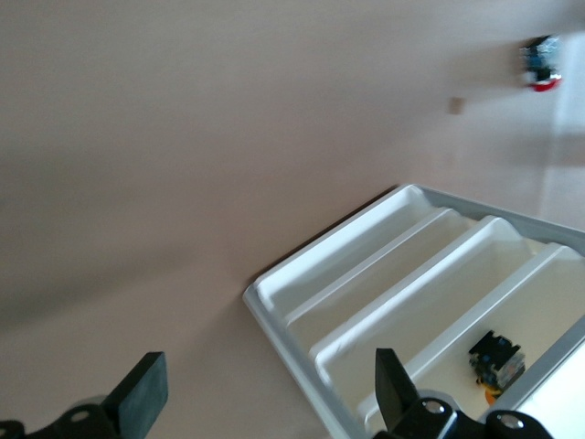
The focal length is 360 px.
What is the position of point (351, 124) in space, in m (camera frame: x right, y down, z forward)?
(0.070, -0.123, 0.441)

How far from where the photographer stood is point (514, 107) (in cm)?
58.5

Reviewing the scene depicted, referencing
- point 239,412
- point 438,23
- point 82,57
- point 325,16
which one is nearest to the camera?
point 82,57

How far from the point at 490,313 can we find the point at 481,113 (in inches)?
14.68

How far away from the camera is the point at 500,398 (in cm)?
24.3

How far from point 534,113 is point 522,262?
0.379 meters

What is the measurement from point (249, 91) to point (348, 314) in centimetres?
25.6

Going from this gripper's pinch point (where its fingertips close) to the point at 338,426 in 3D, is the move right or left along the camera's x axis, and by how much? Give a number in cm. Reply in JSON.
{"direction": "right", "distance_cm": 4.2}

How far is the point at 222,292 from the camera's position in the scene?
0.427 metres

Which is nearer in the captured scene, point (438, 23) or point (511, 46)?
point (438, 23)

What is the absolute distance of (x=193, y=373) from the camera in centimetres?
44.2

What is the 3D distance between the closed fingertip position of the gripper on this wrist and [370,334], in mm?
198

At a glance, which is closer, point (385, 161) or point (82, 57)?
point (82, 57)

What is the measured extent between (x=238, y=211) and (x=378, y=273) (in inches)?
6.89

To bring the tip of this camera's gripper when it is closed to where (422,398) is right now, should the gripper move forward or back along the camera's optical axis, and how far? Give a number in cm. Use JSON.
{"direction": "back", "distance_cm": 5.4}

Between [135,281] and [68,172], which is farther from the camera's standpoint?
[135,281]

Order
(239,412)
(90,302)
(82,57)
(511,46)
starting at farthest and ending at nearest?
(511,46), (239,412), (90,302), (82,57)

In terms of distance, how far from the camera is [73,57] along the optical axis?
0.950 feet

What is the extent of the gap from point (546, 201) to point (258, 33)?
0.697m

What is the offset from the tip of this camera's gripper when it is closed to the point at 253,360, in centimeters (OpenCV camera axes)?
(-4.7, 12.5, 31.9)

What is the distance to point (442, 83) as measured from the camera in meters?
0.493

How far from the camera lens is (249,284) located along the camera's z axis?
1.449ft

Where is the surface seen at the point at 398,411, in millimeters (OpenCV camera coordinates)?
(34, 61, 115)

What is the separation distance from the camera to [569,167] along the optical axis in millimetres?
740

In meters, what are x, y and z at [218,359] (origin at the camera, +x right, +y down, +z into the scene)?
(-0.098, 0.175, 0.454)

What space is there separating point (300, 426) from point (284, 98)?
0.505 metres

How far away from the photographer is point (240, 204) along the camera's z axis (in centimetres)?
40.3
